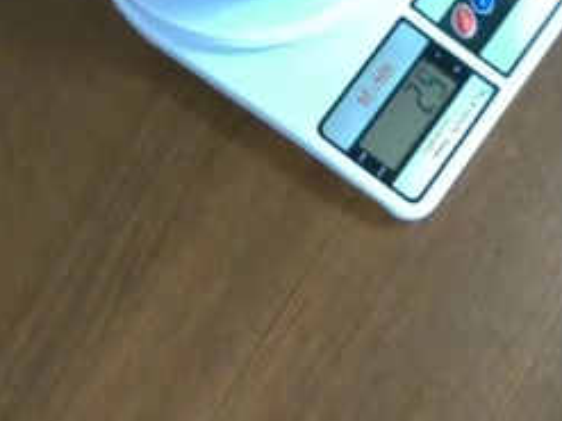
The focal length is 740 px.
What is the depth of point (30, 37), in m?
0.357
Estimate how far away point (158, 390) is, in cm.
32.4
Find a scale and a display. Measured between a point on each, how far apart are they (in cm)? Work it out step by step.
Scale: at (381, 53), depth ≈ 33.0 cm
Display: at (422, 98), depth ≈ 33.0 cm
Difference across the image ≈ 2.7 cm
Depth difference = 33.0 − 33.0 = 0.0 cm
Straight-line distance = √(difference across the image² + depth difference²) = √(2.7² + 0.0²) = 2.7 cm
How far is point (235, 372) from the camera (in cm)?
32.6
